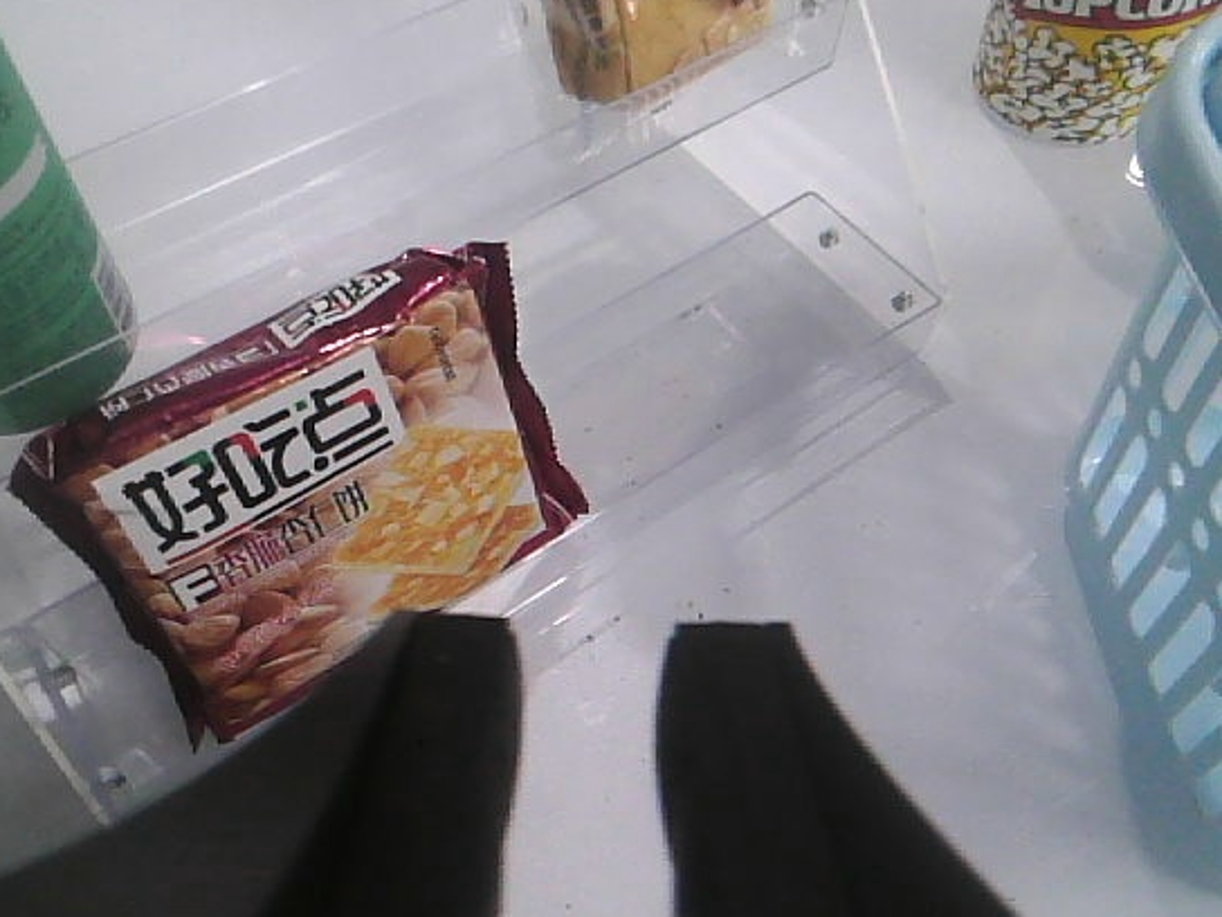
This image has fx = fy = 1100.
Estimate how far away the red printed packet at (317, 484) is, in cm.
31.3
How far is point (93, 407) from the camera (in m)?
0.30
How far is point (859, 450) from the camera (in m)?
0.44
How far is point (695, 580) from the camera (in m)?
0.41
